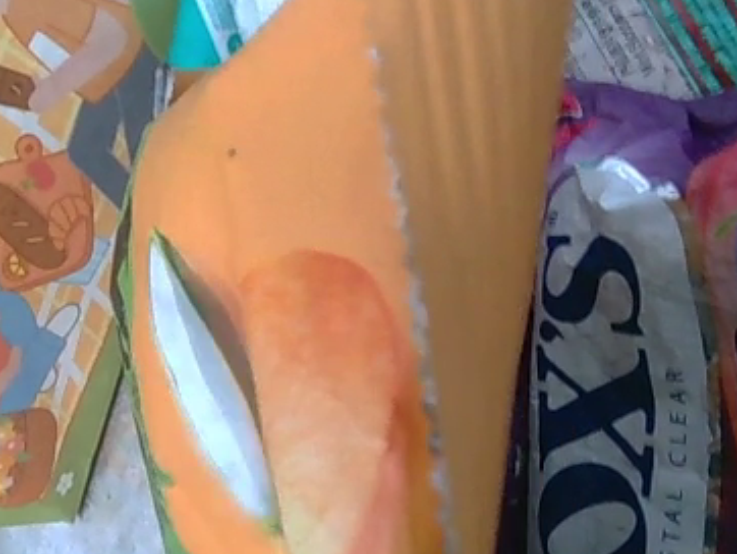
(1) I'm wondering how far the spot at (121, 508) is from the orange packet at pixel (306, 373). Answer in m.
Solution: About 0.22 meters.
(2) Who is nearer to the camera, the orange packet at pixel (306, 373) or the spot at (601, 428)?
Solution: The orange packet at pixel (306, 373) is nearer.
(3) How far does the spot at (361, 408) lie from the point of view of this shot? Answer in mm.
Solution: I'd say 74 millimeters.
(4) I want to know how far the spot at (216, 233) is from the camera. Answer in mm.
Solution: Maybe 95 millimeters.
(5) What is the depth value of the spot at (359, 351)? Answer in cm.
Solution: Maybe 8 centimeters.
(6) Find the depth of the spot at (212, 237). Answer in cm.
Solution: Maybe 10 centimeters.
